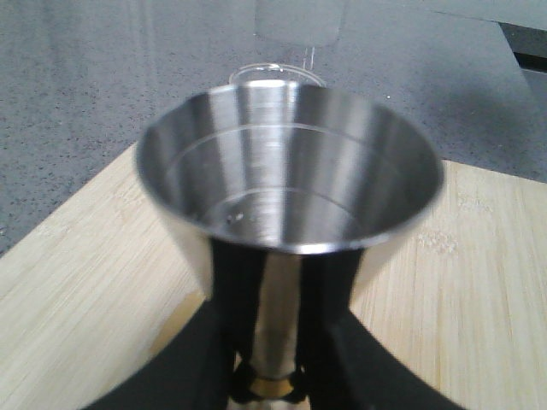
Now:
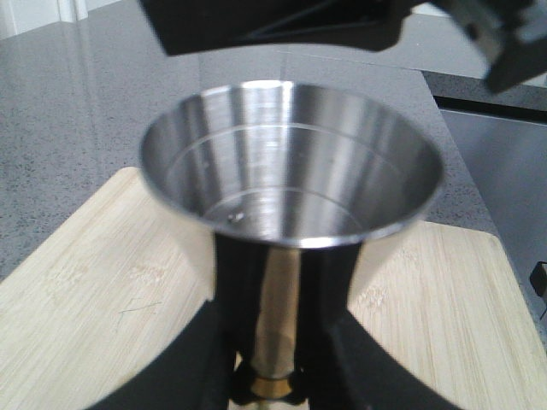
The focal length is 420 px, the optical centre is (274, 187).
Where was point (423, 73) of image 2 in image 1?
[501, 25]
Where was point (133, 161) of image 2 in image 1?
hidden
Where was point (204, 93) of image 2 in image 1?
moved
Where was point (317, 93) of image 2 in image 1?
moved
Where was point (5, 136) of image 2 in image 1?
[71, 64]
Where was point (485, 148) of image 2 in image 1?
out of view
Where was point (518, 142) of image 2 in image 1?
out of view
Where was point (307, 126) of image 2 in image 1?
moved
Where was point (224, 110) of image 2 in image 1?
moved
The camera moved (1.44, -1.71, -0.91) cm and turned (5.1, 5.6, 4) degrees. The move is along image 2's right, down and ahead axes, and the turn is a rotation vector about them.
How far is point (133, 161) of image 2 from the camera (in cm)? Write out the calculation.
In image 1: hidden, so can't triangulate
Estimated depth ≈ 37.0 cm
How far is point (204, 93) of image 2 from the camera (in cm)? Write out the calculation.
In image 1: it moved, so can't triangulate
Estimated depth ≈ 8.0 cm
